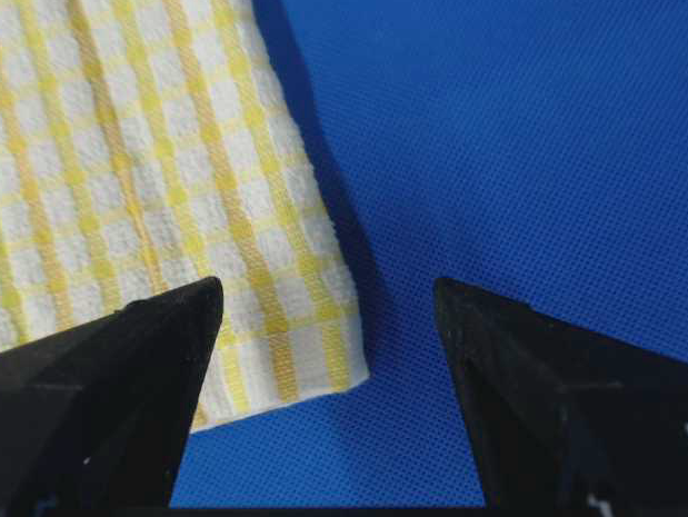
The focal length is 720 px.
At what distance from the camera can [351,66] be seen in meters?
0.190

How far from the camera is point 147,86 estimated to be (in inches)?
7.47

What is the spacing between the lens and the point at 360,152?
0.188m

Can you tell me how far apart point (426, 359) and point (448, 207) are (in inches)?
1.53

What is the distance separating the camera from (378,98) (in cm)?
18.8

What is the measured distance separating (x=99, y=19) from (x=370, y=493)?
0.468 ft

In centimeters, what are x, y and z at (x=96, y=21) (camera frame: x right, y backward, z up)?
(-6.6, -19.3, 6.3)

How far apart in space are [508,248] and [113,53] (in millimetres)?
115

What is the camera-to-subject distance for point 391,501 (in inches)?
7.03

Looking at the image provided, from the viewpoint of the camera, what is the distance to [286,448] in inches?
7.23

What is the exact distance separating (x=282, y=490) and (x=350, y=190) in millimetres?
79

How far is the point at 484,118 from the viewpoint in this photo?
18.5 cm

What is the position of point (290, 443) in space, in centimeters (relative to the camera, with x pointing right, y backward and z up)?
(-1.4, -18.4, -4.7)

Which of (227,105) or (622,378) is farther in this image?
(227,105)

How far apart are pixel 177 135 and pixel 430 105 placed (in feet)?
0.216

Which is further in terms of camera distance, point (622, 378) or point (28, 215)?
point (28, 215)

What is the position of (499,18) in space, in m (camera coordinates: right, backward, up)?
(0.040, -0.186, 0.061)

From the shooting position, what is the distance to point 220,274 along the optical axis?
0.181 m

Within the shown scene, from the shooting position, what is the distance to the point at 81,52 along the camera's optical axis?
7.58 inches

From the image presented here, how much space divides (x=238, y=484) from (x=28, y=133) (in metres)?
0.107

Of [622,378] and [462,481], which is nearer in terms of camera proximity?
[622,378]
